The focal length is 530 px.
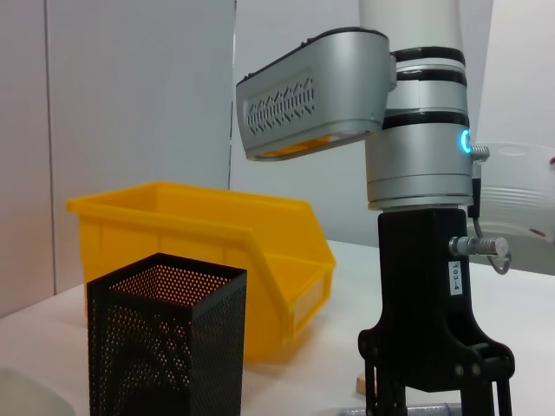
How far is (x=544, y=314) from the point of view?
0.590m

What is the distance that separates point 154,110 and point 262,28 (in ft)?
0.889

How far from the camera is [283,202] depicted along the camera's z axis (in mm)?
535

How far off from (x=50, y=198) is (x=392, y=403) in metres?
0.420

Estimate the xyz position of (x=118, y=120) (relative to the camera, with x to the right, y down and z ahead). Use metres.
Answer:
(-0.183, -0.108, 0.634)

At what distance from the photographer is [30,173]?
1.720 ft

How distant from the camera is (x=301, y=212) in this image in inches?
20.76

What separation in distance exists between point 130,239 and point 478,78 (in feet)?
2.002

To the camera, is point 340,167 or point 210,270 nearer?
point 210,270

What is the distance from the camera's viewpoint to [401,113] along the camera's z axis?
0.246m

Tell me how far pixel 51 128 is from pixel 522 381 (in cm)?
49.8

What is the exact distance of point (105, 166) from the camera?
24.47 inches

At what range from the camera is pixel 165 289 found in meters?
0.374

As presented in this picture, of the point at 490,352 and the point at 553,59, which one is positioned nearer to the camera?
the point at 490,352

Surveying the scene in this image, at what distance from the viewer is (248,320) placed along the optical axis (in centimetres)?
43.2

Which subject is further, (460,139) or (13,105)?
(13,105)

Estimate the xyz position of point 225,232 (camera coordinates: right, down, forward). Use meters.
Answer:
(-0.037, 0.018, 0.416)

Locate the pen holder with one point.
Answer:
[164, 347]
